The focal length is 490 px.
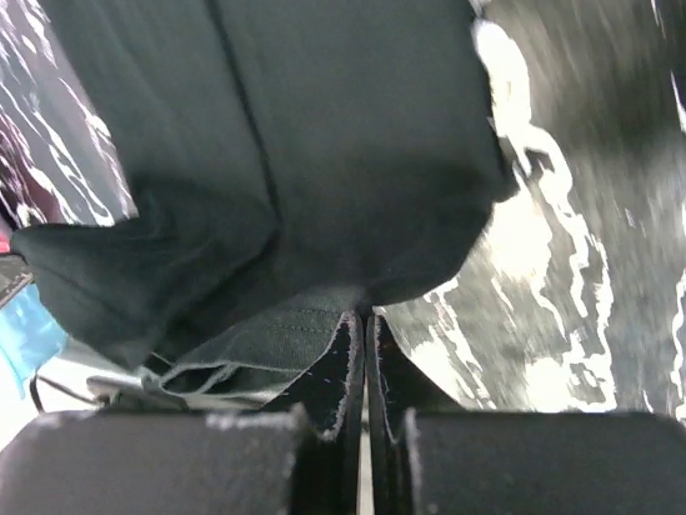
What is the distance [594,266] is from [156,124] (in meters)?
0.247

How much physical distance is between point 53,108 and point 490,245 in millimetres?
320

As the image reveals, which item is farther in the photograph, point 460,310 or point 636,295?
point 460,310

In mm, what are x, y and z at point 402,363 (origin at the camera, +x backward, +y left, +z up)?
(-104, -13, -23)

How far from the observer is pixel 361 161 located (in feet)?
0.726

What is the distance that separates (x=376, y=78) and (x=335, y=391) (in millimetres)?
147

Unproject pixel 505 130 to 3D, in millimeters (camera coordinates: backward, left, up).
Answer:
(-180, -61, 47)

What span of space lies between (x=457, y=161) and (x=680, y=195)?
79 mm

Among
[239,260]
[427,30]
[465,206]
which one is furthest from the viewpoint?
[239,260]

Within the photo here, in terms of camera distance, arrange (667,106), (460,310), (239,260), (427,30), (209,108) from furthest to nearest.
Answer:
1. (239,260)
2. (209,108)
3. (460,310)
4. (427,30)
5. (667,106)

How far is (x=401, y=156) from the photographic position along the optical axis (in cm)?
20.9

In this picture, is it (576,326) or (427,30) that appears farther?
(576,326)

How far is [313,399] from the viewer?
86 millimetres

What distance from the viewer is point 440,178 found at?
0.667 ft

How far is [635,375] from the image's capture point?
197mm

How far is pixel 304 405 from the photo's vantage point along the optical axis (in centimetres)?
8.3

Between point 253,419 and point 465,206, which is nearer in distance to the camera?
point 253,419

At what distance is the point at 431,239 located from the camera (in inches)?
8.48

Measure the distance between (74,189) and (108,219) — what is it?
0.125ft

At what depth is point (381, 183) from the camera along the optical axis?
0.221 metres

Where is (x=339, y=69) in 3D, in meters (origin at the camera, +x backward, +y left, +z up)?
(-0.206, 0.001, 0.079)

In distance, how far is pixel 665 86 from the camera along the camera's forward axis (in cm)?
14.6

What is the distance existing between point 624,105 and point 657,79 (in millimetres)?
12
